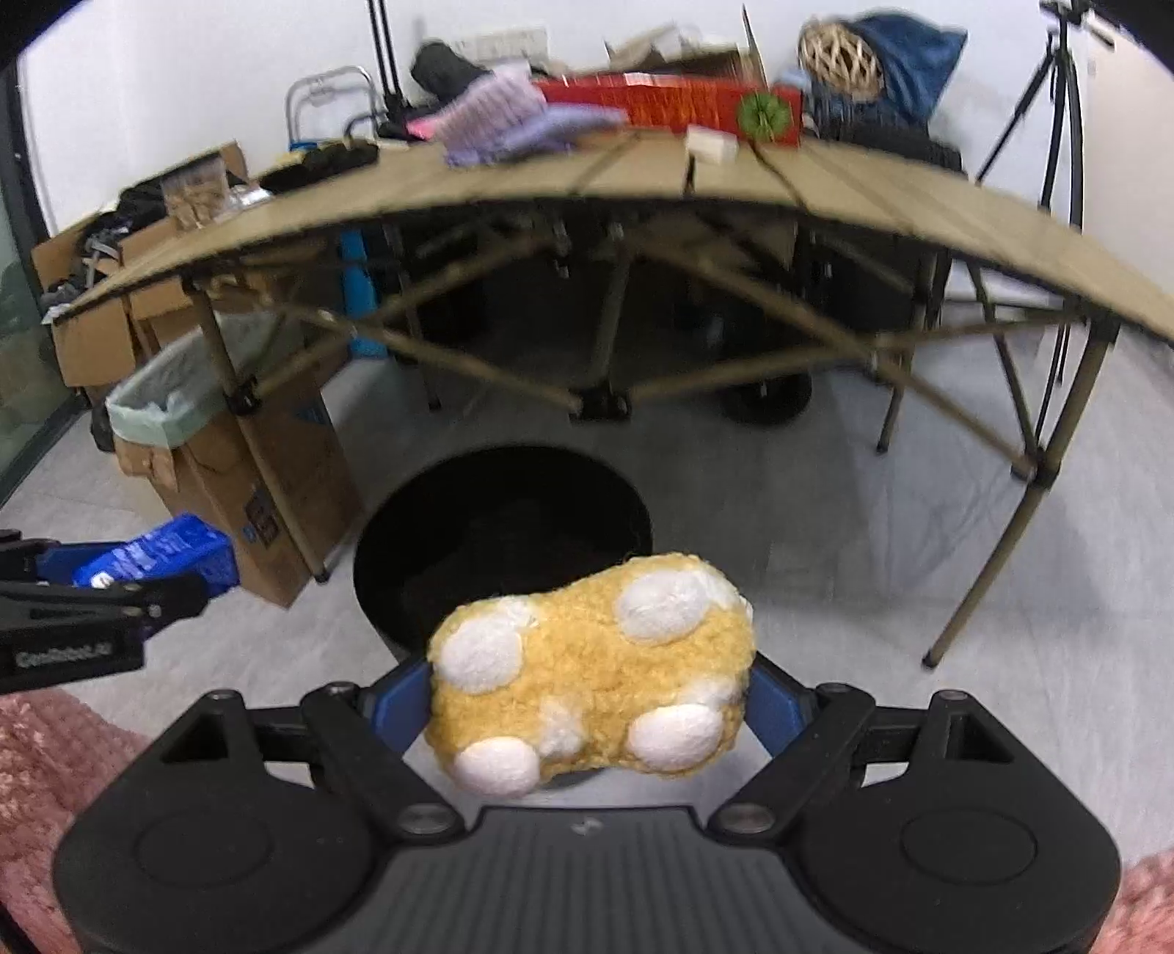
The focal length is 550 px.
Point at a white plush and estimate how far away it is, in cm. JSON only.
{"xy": [478, 660], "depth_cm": 12.0}
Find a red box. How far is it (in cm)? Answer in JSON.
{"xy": [679, 104], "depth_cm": 43.7}
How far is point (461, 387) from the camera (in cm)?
107.3
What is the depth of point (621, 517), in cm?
43.7
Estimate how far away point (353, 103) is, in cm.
104.3
